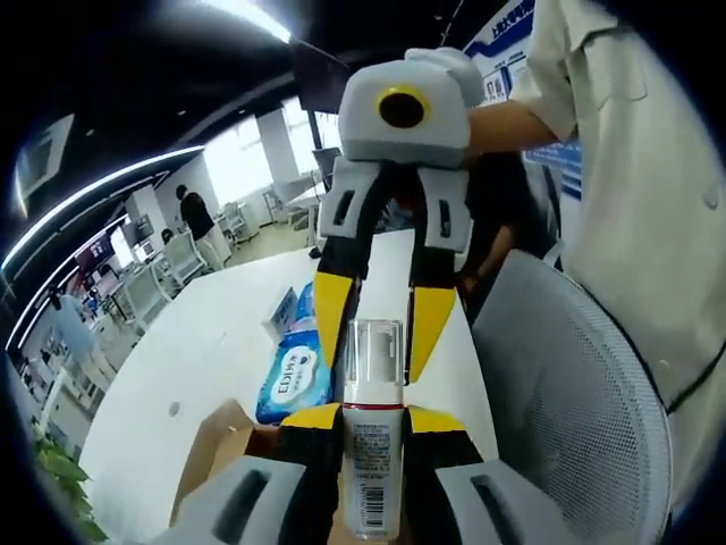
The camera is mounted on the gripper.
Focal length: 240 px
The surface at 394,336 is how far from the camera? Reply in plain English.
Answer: The surface at 394,336 lies at roughly 0.112 meters from the camera.
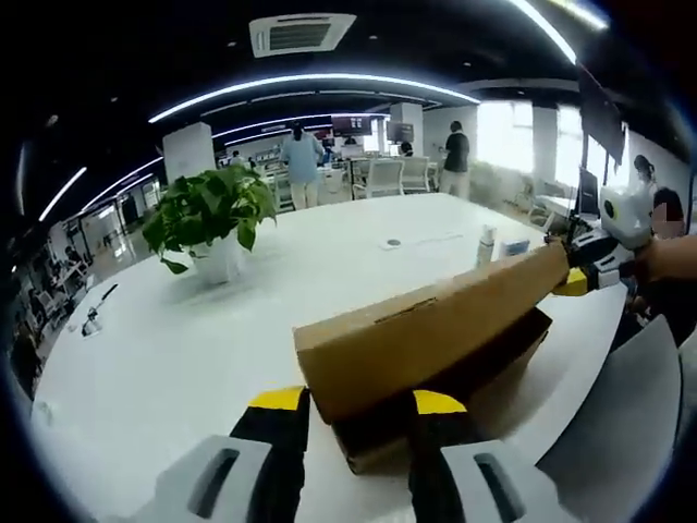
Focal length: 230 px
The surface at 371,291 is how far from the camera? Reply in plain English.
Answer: The surface at 371,291 lies at roughly 0.459 meters from the camera.
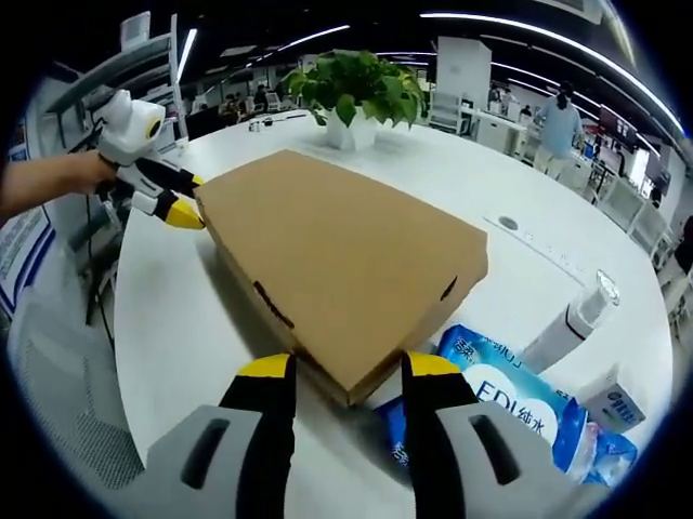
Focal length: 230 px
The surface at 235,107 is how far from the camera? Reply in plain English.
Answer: The surface at 235,107 lies at roughly 4.276 meters from the camera.
